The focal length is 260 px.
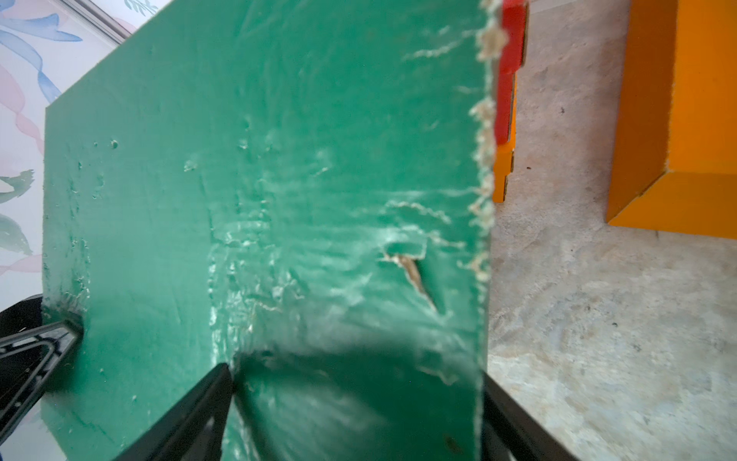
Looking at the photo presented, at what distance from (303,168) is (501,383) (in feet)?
1.044

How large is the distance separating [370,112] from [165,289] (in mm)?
123

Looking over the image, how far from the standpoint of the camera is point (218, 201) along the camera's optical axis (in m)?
0.097

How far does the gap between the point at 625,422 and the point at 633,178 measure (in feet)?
0.657

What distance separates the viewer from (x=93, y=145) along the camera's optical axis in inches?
6.40

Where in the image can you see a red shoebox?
[513, 32]

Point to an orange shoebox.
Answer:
(503,167)

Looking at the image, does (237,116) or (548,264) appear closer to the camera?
(237,116)

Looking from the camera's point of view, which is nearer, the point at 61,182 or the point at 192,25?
the point at 192,25

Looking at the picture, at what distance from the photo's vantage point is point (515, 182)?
1.065 feet

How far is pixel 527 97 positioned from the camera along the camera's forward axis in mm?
344

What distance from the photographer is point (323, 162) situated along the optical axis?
6.8 centimetres

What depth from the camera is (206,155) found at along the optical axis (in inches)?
3.88

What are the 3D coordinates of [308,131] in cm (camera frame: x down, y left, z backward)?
(-2.5, 1.2, -7.0)

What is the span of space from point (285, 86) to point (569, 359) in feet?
1.111

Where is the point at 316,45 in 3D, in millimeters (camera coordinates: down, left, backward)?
(-45, 9, -67)

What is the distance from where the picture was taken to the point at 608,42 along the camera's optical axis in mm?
316

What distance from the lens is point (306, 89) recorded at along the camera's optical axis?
2.74 inches

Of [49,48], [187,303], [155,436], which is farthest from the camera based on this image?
[49,48]
